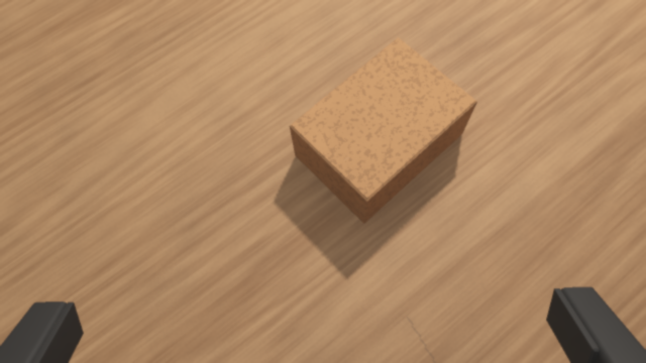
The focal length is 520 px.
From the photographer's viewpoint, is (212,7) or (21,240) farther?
(212,7)

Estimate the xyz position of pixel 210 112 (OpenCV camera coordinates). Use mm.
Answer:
(-52, -32, 241)

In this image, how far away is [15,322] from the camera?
20.7 cm

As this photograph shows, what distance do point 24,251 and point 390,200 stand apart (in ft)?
0.511

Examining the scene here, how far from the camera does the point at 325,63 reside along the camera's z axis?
0.250 meters

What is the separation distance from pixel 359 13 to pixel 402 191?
0.097 meters

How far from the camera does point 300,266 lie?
212 millimetres

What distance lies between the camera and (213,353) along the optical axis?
20.0 centimetres

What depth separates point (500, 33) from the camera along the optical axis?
0.253m

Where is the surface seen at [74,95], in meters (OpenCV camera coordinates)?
(-0.119, -0.041, 0.247)

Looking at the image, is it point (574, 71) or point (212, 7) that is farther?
point (212, 7)

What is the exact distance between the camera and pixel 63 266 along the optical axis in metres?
0.215

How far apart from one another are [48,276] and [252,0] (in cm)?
16.2

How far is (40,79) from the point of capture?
0.252m

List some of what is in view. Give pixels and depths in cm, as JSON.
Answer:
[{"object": "box", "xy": [381, 128], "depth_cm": 20.3}]

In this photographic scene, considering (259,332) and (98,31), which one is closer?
(259,332)

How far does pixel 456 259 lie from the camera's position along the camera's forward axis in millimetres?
211
